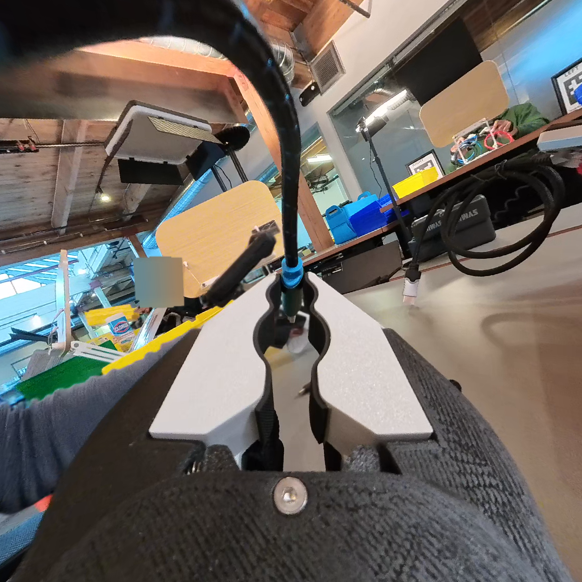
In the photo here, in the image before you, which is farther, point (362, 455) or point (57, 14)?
point (362, 455)

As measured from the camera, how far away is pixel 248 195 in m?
0.79

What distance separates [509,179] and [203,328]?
1848 mm

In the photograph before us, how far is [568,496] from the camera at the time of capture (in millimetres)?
112

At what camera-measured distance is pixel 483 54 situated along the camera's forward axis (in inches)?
116.74

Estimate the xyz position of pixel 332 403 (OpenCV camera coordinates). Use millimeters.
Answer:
(10, 28, 70)

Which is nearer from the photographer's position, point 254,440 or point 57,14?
point 57,14

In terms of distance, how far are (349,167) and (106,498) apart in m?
4.57

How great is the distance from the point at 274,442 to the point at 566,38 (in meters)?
4.14

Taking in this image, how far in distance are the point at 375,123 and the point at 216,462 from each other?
74.97 inches

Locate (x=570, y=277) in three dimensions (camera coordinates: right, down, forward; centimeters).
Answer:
(27.1, -1.2, 27.4)

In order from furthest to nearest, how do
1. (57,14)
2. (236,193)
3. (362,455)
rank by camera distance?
(236,193), (362,455), (57,14)

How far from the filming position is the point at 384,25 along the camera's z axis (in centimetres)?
325.7

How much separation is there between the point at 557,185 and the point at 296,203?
292mm

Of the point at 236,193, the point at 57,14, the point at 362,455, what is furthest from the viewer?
the point at 236,193

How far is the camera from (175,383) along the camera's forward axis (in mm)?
75

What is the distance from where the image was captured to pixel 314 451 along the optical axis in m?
0.20

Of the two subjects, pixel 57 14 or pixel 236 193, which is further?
pixel 236 193

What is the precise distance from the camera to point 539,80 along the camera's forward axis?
276.7cm

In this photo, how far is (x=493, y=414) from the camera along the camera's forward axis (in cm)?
16.5

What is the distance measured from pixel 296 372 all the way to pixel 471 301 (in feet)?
0.73

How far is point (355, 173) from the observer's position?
4157mm

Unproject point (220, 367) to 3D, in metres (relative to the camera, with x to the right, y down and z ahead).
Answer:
(-0.020, 0.022, 0.081)
